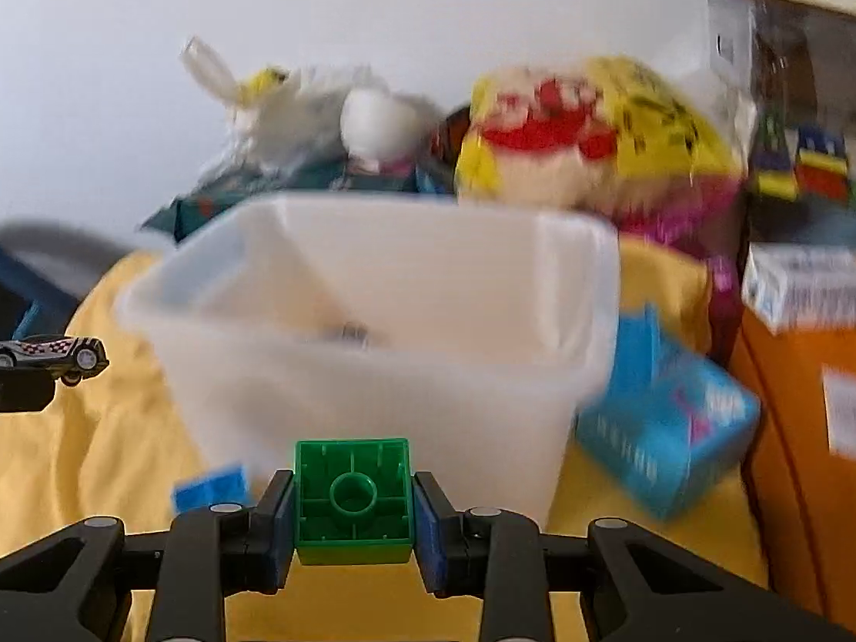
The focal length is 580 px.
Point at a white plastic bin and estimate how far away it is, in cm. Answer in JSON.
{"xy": [486, 312], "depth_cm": 40.0}
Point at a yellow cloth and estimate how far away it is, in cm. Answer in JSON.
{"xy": [110, 447], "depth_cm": 39.9}
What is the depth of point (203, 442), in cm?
36.9
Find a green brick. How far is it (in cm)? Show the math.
Position in the image: (353, 486)
Edges: (353, 441), (354, 564)
Size in the image = sqrt((354 - 353)**2 + (564 - 441)**2) = 123 px
Physical size ~ 2.9 cm
Depth = focal length * physical size / size in the image = 580 * 2.9 / 123 = 13.7 cm
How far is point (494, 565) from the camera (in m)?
0.078
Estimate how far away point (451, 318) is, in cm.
41.6
